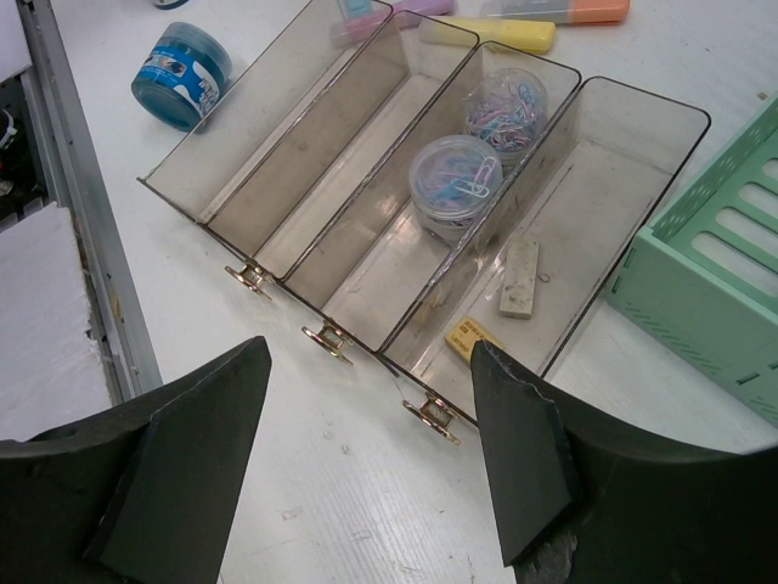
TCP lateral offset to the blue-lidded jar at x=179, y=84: left by 17.7 cm
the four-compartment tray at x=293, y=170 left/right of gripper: left
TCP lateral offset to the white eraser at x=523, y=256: right by 9.4 cm
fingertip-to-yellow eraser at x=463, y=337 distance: 16.3 cm
